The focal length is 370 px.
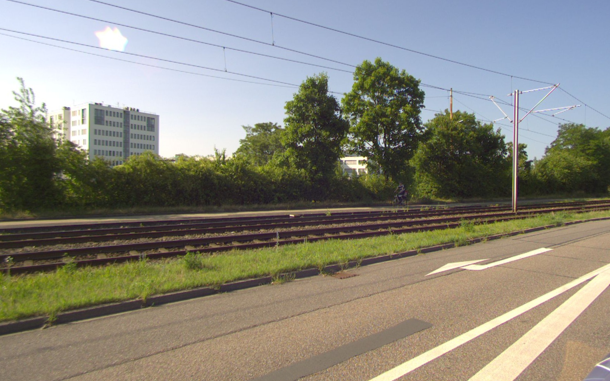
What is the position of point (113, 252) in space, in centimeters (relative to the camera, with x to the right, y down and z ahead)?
(-449, 139, 879)

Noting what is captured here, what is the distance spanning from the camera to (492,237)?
10843mm

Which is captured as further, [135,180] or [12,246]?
[135,180]

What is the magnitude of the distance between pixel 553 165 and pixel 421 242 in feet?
179

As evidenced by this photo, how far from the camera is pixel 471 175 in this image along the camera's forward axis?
3754 cm

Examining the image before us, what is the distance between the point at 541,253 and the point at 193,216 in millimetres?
13612

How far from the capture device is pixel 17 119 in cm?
1684

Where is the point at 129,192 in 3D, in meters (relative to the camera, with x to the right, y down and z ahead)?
(-9.21, 0.09, 19.57)

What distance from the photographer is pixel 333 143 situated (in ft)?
89.8

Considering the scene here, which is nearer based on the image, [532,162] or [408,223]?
[408,223]

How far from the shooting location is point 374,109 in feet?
94.8

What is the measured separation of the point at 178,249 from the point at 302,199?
55.2 ft

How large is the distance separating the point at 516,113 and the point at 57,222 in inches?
973

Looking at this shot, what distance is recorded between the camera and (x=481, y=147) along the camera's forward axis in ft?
127

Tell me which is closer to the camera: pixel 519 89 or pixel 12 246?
pixel 12 246

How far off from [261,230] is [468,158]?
31093 millimetres

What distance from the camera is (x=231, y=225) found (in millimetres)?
14459

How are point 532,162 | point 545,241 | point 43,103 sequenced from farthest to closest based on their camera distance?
point 532,162
point 43,103
point 545,241

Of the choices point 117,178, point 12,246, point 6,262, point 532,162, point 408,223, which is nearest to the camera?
point 6,262

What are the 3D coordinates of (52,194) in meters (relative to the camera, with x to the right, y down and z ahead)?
(-11.97, 0.17, 17.76)

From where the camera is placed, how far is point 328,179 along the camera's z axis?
1091 inches

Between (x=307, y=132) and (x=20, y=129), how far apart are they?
1540cm

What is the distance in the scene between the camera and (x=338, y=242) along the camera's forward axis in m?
9.30
